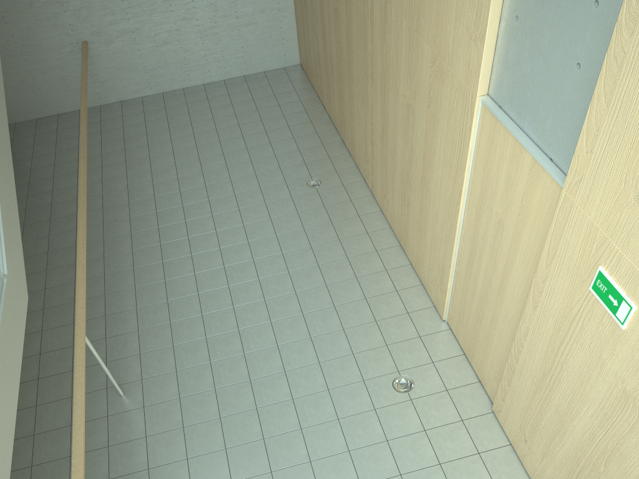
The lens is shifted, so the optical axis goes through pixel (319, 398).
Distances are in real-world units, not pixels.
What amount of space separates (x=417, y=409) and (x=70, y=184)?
220 inches

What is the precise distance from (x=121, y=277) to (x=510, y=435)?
14.1 feet

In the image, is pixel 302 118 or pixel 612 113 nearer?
pixel 612 113

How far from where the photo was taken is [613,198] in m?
2.40

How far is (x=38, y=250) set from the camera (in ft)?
20.2

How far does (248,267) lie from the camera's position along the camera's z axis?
5.68 meters

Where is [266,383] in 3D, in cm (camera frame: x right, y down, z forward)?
(-47, -13, 474)

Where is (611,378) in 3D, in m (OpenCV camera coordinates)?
(1.51, -0.10, 2.74)

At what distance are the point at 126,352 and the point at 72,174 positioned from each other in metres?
3.52

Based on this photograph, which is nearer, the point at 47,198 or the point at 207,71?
the point at 47,198

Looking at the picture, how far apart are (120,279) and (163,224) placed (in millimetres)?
969

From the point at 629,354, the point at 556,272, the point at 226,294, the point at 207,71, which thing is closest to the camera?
the point at 629,354

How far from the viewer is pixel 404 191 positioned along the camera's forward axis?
5119 millimetres

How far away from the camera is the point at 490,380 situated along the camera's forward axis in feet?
14.3

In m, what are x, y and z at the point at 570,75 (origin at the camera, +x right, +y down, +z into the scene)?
(1.22, -1.56, 2.57)

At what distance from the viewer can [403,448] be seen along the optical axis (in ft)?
13.9

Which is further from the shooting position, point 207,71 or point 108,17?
point 207,71

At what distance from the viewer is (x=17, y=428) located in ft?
15.4

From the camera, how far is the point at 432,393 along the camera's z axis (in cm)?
454

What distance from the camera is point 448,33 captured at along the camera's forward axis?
3.49 meters

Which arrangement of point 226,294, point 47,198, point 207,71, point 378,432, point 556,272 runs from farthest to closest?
point 207,71 → point 47,198 → point 226,294 → point 378,432 → point 556,272

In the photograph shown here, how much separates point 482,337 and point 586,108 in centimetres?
197

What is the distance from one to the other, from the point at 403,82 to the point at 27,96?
20.6ft
